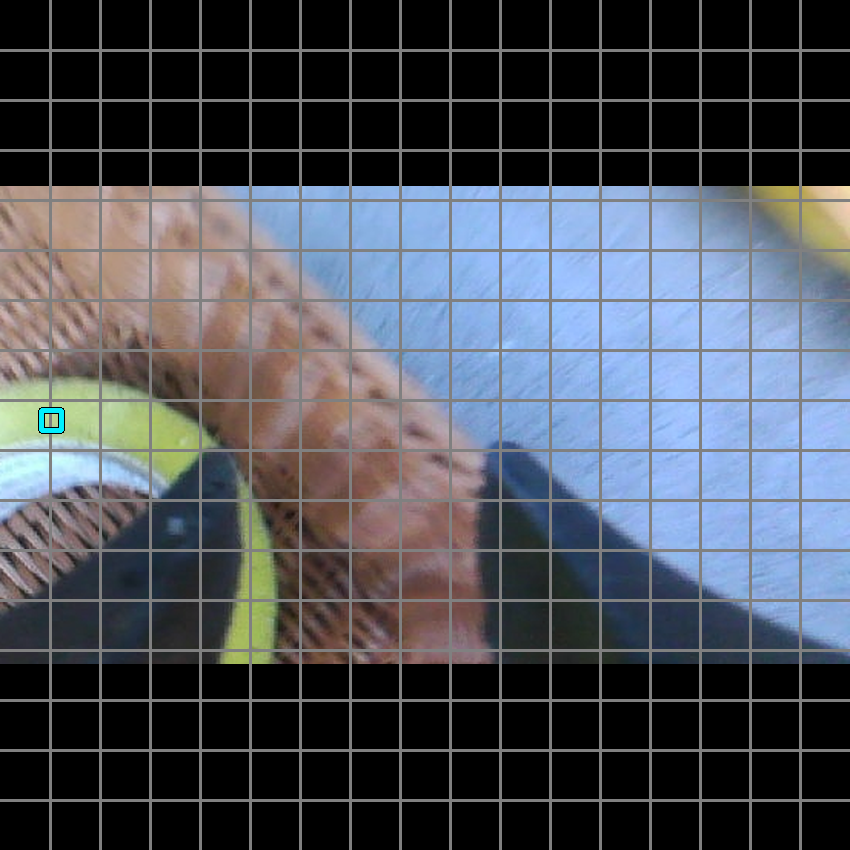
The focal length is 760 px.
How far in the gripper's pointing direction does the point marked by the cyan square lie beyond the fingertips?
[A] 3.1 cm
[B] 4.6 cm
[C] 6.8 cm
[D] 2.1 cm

[C] 6.8 cm

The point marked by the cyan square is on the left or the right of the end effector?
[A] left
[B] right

[A] left

